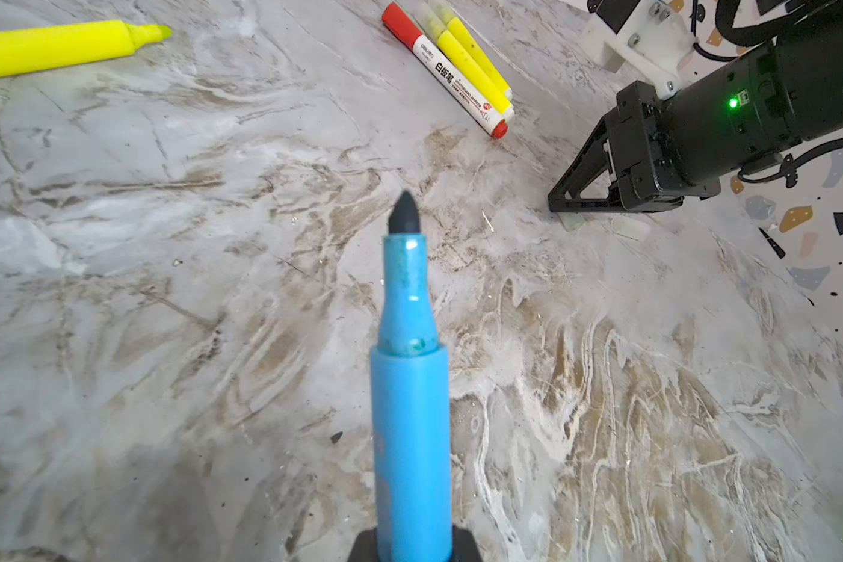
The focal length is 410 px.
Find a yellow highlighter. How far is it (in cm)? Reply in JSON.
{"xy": [441, 8], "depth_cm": 40.6}
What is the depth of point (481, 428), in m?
0.223
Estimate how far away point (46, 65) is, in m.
0.200
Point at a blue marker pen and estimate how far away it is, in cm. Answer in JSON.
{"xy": [410, 357], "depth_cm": 6.7}
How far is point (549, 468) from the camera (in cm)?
23.1
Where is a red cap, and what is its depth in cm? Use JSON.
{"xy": [398, 20], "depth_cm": 35.4}
